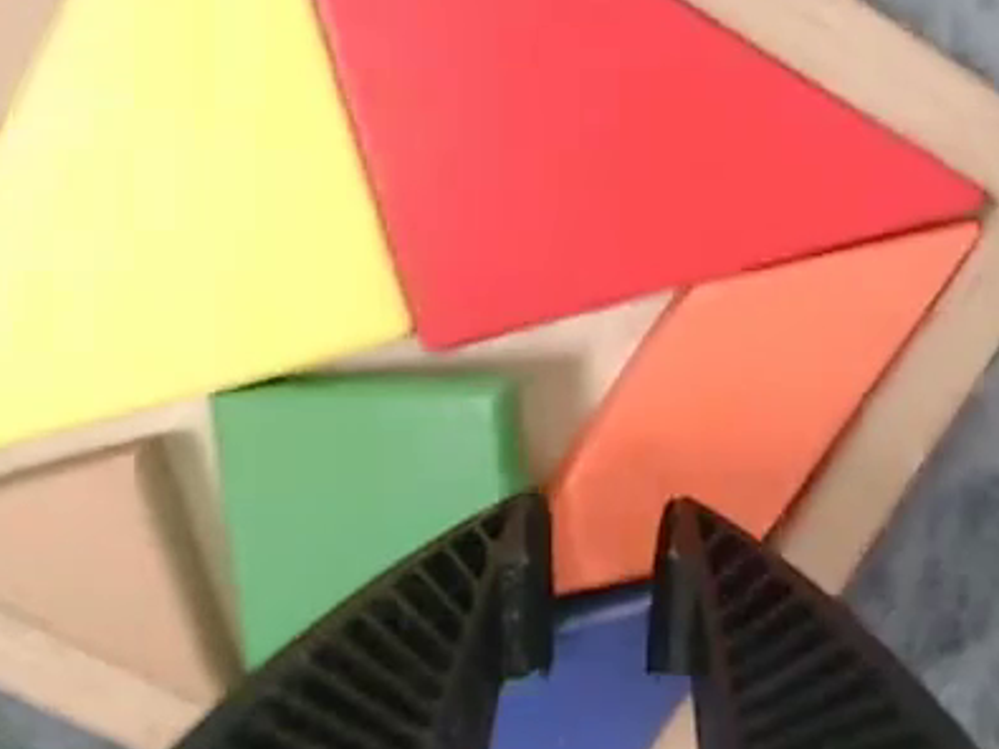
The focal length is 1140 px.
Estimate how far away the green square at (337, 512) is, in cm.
13.3
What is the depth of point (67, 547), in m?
0.139
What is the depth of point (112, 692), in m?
0.142
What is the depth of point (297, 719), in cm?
9.3
